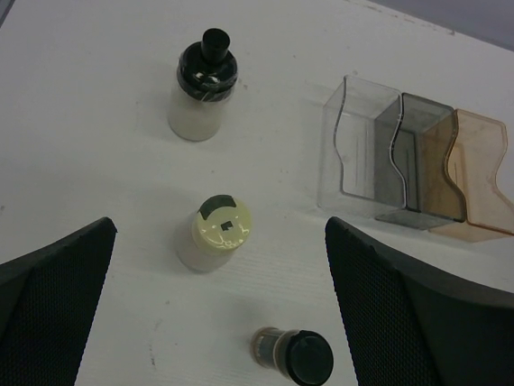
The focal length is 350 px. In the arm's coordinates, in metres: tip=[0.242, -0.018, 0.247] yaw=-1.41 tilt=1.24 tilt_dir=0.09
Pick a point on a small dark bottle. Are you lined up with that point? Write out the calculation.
Small dark bottle: at (207, 65)
Where the gripper would land, going straight down: (172, 292)
Gap right in the image ≈ 0.008 m
Gap up in the image ≈ 0.183 m
Image right, in the arm's axes = (cos(yaw), sin(yaw)) = (cos(-1.41), sin(-1.41)) = (0.160, -0.987)
Image up, in the arm's axes = (-sin(yaw), cos(yaw)) = (0.987, 0.160)
Move = gap right × image right + gap up × image up = 0.008 × (0.160, -0.987) + 0.183 × (0.987, 0.160) = (0.182, 0.021) m
New position = tip + move = (0.242, -0.018) + (0.182, 0.021) = (0.424, 0.003) m
Length of the move = √(0.182² + 0.021²) = 0.183 m
Lined up (within 0.02 m)? 0.183 ≥ 0.02, so no
